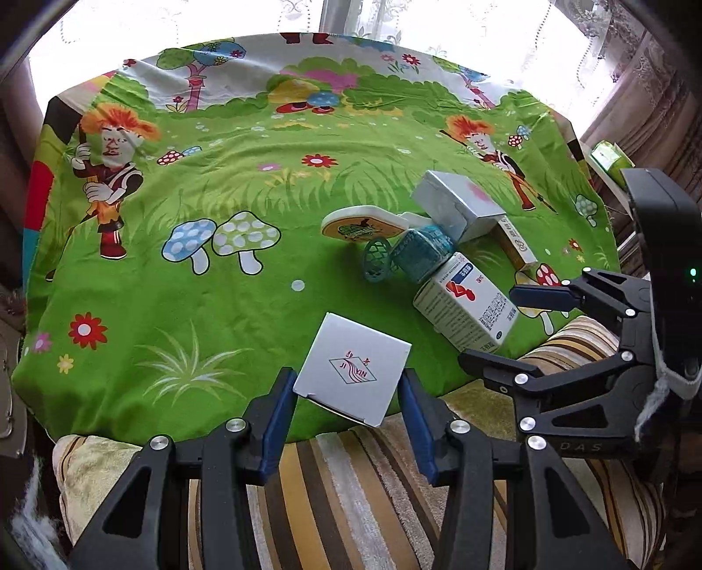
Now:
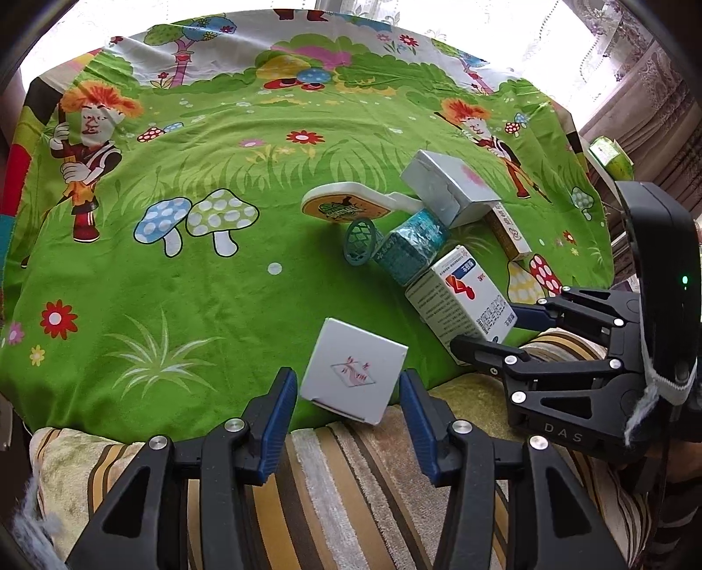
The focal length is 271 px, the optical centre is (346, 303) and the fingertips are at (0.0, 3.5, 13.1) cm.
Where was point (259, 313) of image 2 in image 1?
[285, 327]
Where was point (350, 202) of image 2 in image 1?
[367, 224]
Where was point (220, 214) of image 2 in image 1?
[244, 235]
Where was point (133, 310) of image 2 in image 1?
[163, 323]
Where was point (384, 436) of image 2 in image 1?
[403, 437]
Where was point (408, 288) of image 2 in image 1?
[415, 297]
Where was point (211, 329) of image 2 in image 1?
[240, 341]
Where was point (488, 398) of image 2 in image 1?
[500, 399]
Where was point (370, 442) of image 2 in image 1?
[390, 442]
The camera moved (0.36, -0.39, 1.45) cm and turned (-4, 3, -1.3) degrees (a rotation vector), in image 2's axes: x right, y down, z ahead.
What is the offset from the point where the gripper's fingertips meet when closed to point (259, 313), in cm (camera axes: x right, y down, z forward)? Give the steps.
Same point in image 1: (285, 327)
Lens distortion: too large to triangulate
Depth by eye ≈ 16.6 cm
Right of the camera ≈ -5.5 cm
Down from the camera ≈ 0.6 cm
From the fingertips = (right, down, depth) - fingertips = (-5.5, 0.6, 16.6) - (0.0, 3.5, 13.1) = (-5.5, -2.9, 3.5) cm
Between the fingers? no
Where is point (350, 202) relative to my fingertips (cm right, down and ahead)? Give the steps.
Same point in image 1: (367, 224)
Lens distortion: small
With the camera's turn undone = (367, 224) rotated by (4, -3, 1.3) degrees = (355, 204)
Disparity in x = 355 - 350 = 5 px, too small to triangulate
Depth by eye ≈ 15.6 cm
Right of the camera ≈ 0.2 cm
Down from the camera ≈ -6.1 cm
From the fingertips = (right, down, depth) - fingertips = (0.2, -6.1, 15.6) - (0.0, 3.5, 13.1) = (0.2, -9.6, 2.5) cm
Between the fingers? no
